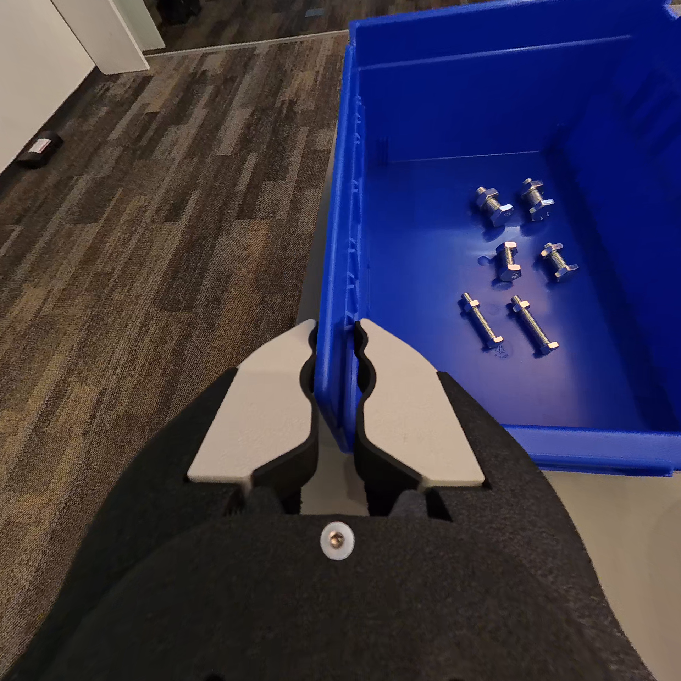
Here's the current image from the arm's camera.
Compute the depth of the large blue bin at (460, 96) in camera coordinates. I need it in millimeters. 241 millimeters
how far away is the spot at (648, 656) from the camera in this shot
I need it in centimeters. 13.2 centimeters
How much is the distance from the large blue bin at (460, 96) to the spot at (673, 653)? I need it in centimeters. 37.0 centimeters
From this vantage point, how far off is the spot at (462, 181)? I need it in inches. 10.7 inches
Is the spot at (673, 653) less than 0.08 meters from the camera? no
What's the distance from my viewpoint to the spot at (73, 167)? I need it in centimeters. 173.2 centimeters
